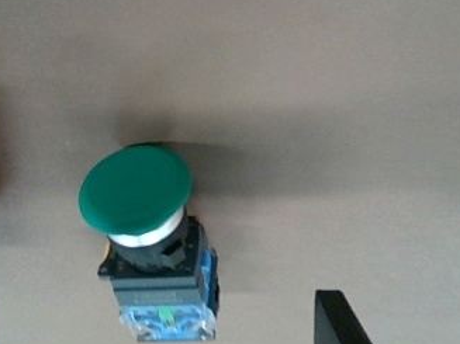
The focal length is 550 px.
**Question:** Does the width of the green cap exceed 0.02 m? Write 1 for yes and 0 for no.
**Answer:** 1

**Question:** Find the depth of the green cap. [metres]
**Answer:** 0.184

